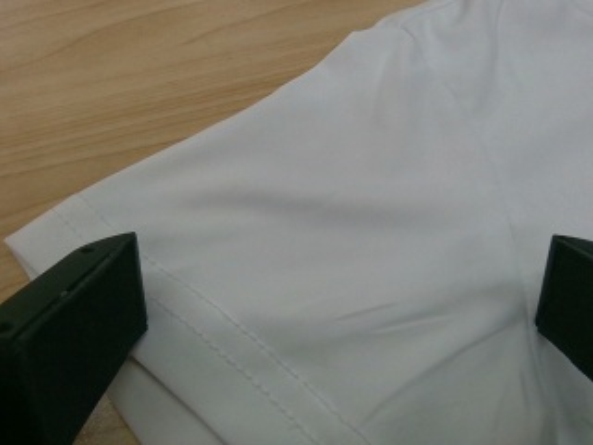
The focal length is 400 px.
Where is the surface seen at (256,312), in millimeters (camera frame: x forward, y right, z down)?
(100, -10, 22)

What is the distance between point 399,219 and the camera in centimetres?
11.3

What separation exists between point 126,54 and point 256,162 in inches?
2.66

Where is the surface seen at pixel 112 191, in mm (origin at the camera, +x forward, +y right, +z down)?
(116, -53, -9)

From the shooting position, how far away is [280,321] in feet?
0.33

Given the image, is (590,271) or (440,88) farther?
(440,88)

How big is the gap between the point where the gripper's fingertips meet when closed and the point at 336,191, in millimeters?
17

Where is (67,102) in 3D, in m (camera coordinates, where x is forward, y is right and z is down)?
(0.132, -0.075, -0.039)

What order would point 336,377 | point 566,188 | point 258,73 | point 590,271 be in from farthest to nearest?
point 258,73 → point 566,188 → point 336,377 → point 590,271

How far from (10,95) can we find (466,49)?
0.524 feet

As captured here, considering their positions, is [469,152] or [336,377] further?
[469,152]

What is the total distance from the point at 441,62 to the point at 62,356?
0.473ft

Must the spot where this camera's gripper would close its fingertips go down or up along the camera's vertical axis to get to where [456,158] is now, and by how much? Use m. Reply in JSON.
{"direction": "up", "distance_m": 0.027}

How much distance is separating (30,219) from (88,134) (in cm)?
3.2

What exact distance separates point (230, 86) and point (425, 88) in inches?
2.63

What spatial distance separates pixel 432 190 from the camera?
0.387 feet

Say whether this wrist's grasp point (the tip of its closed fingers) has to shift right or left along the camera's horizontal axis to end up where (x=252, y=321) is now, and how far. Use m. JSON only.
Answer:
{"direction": "left", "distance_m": 0.022}

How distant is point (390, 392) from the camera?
0.300 feet

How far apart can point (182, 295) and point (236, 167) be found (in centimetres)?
4.1

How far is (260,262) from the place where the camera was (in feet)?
0.35

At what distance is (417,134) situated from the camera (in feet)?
0.42

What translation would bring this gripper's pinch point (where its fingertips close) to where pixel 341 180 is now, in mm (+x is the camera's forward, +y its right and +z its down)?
(6, 2, -20)

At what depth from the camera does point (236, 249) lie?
10.8 cm

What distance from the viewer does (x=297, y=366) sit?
94 mm

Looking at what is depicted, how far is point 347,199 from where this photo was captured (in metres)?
0.12

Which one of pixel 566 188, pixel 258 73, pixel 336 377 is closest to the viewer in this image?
pixel 336 377

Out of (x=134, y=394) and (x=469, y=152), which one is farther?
(x=469, y=152)
